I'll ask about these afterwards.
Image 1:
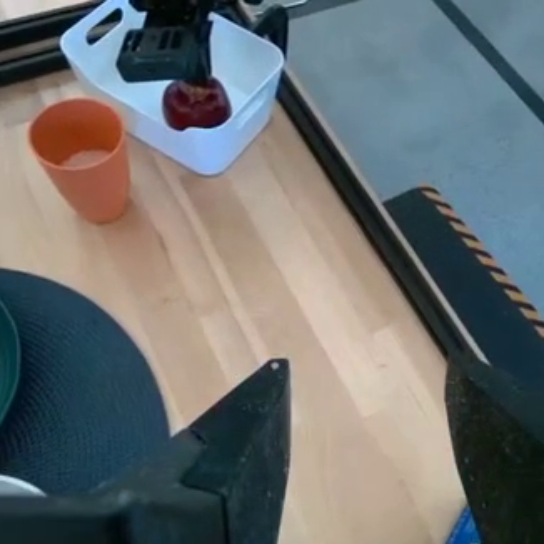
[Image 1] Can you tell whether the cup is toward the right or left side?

left

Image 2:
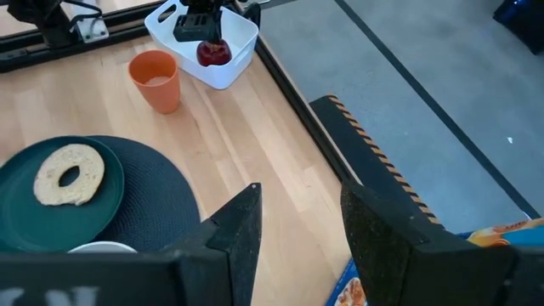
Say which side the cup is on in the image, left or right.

left

